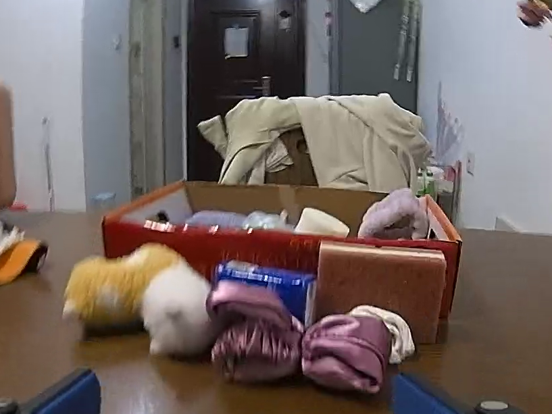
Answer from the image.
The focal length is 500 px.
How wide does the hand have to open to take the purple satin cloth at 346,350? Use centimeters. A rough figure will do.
About 6 cm, judging by the image.
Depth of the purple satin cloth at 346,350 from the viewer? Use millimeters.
Close to 300 mm.
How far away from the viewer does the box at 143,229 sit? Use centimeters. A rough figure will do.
Roughly 45 cm.
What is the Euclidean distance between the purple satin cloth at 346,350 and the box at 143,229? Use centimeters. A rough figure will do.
I'd say 23 cm.
